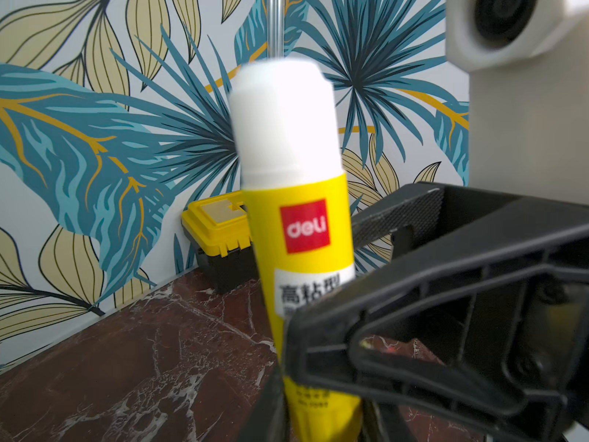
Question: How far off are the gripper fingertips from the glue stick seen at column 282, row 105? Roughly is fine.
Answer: 9 centimetres

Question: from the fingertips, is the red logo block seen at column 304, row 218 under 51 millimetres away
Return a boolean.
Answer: False

